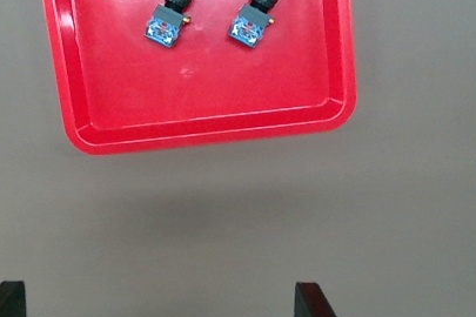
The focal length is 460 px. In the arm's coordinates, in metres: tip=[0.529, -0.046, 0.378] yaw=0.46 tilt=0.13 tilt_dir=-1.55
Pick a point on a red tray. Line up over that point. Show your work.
Red tray: at (199, 121)
Where the gripper would land: (199, 106)
Offset right in the picture ~ 0.000 m
Offset up in the picture ~ -0.017 m
Picture right, in the arm's axes = (cos(yaw), sin(yaw)) = (cos(0.46), sin(0.46)) = (0.896, 0.444)
Picture up, in the arm's axes = (-sin(yaw), cos(yaw)) = (-0.444, 0.896)
Move = offset right * picture right + offset up * picture up = 0.000 * (0.896, 0.444) + (-0.017) * (-0.444, 0.896) = (0.008, -0.015) m
New position = tip + move = (0.529, -0.046) + (0.008, -0.015) = (0.537, -0.061) m
Distance to move = sqrt(0.008**2 + (-0.015)**2) = 0.017 m
Lined up before the move (within 0.02 m)? 0.017 < 0.02, so yes
